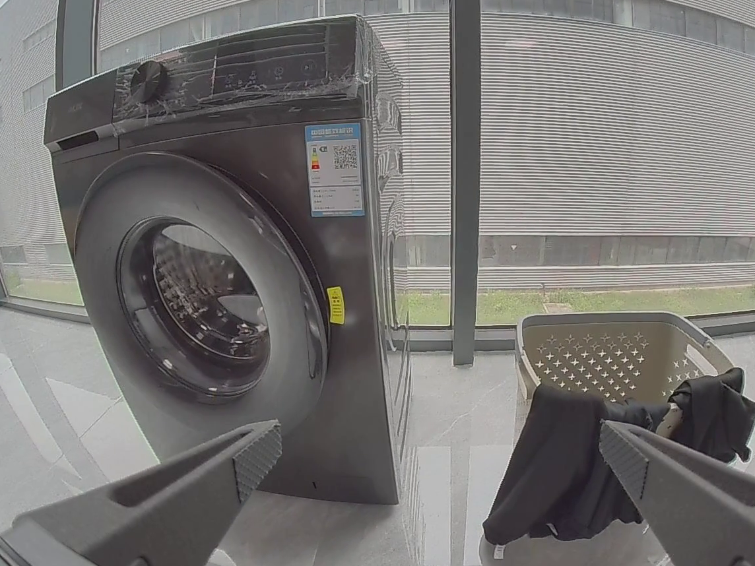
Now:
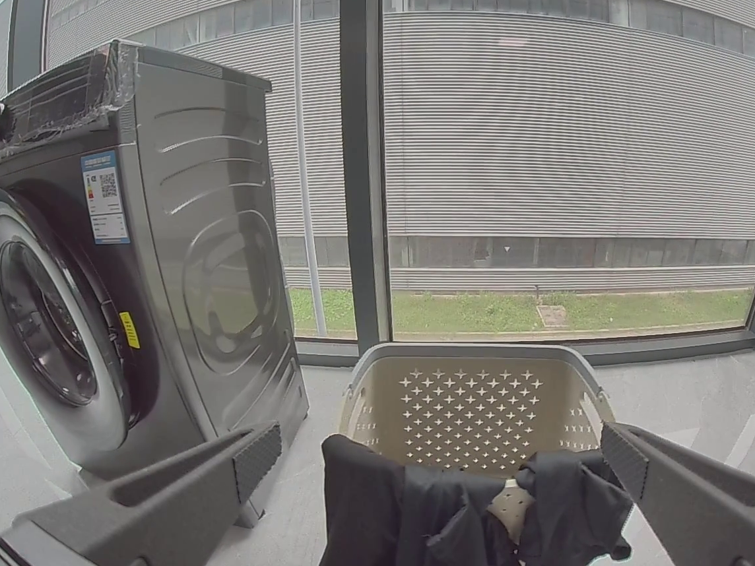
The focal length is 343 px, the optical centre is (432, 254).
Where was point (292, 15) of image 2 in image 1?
[391, 15]
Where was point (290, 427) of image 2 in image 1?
[406, 405]
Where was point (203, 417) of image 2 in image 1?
[387, 390]
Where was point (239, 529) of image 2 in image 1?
[380, 506]
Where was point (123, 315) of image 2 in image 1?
[331, 290]
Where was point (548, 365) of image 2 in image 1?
[654, 327]
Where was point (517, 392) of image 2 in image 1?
[628, 353]
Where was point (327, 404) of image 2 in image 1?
[425, 385]
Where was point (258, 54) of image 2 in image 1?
hidden
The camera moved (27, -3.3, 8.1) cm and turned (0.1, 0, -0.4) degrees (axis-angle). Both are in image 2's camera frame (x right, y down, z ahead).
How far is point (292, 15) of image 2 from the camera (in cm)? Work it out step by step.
In image 1: (391, 15)
Lens distortion: too large to triangulate
Estimated depth ≈ 78.3 cm
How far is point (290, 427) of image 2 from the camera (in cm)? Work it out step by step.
In image 1: (406, 405)
Lens distortion: too large to triangulate
Estimated depth ≈ 72.4 cm
